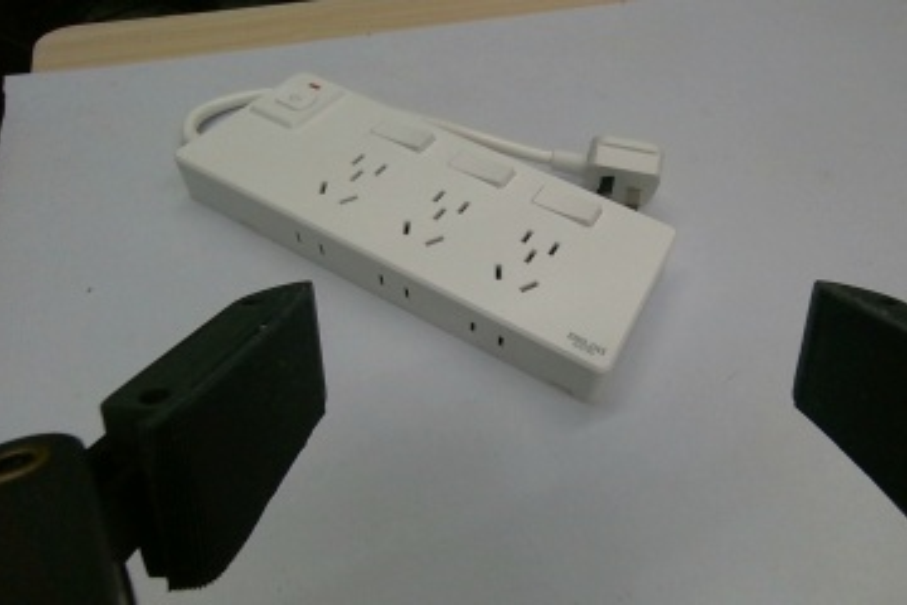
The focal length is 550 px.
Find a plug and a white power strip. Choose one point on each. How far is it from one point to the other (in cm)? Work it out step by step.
Plug: pixel (623, 170), depth ≈ 25.4 cm
White power strip: pixel (462, 233), depth ≈ 22.9 cm
Offset across the image ≈ 7.9 cm
Depth offset = 25.4 − 22.9 = 2.5 cm
Distance = √(offset across the image² + depth offset²) = √(7.9² + 2.5²) = 8.3 cm
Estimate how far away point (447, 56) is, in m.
0.352
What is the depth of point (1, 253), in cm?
23.1
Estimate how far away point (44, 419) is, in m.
0.190
